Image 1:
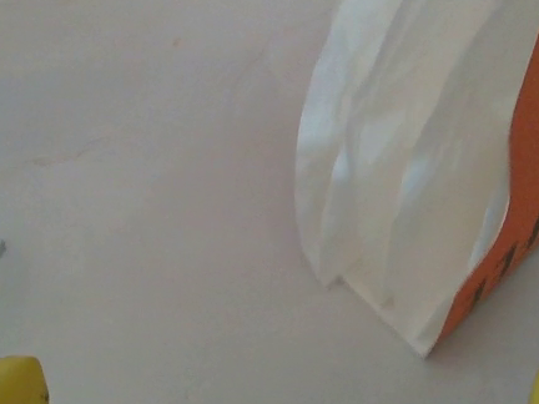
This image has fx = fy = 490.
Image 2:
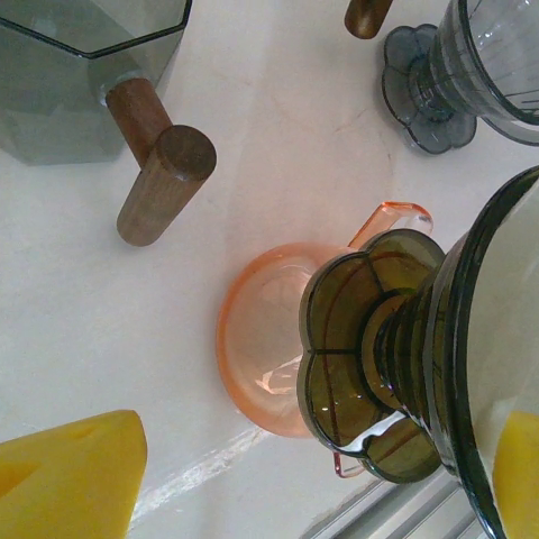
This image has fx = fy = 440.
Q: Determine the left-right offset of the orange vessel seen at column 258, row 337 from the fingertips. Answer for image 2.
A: Just about 2.9 cm to the left.
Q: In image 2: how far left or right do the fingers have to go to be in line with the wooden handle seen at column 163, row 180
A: It's 4.7 cm to the left.
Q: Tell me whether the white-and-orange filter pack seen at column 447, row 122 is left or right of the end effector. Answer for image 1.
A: Right!
